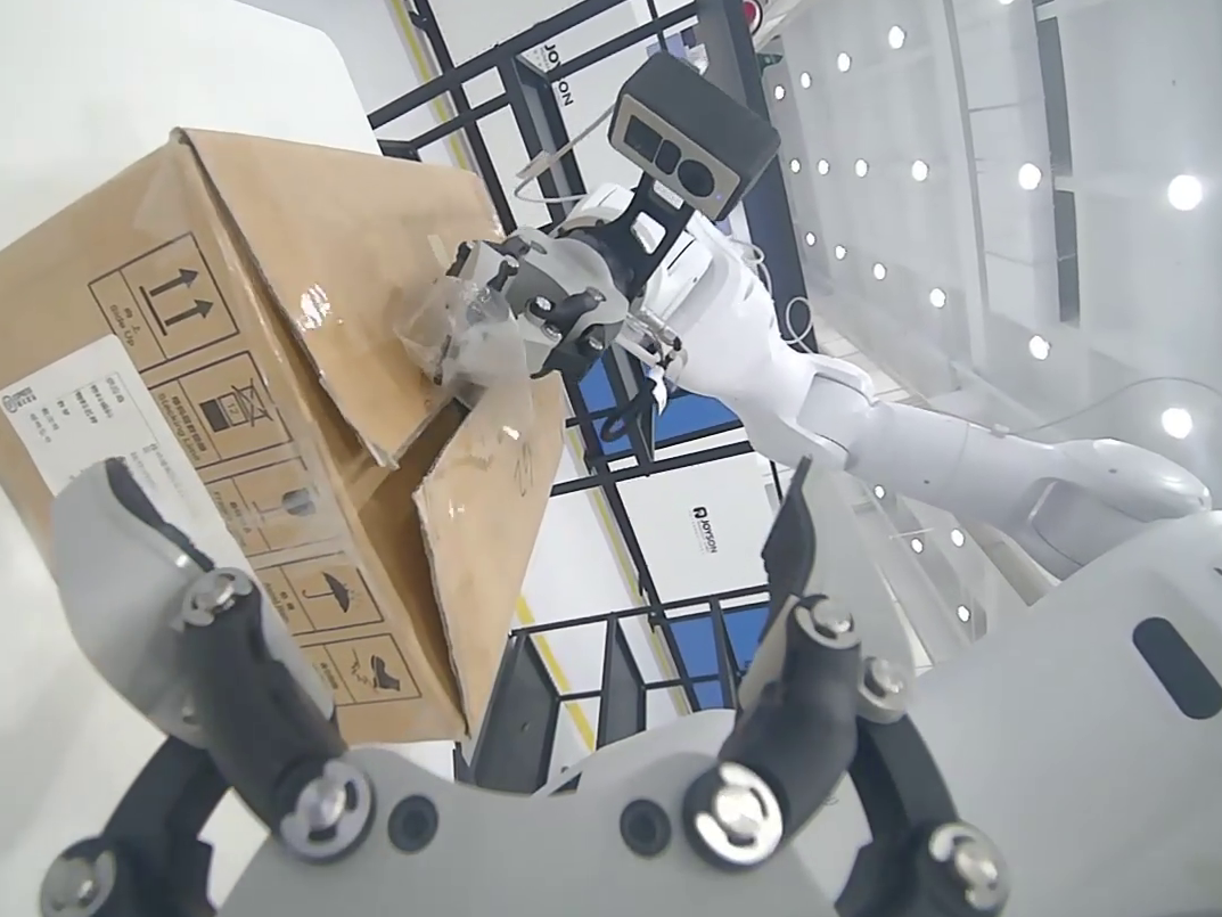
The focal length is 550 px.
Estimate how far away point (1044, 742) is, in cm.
30.4
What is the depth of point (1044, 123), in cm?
343.1
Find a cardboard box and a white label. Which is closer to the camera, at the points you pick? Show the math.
Cardboard box: pixel (201, 319), depth ≈ 17.1 cm
White label: pixel (84, 411), depth ≈ 19.4 cm
Comparison: 17.1 < 19.4
Answer: cardboard box
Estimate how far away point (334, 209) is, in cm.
21.0
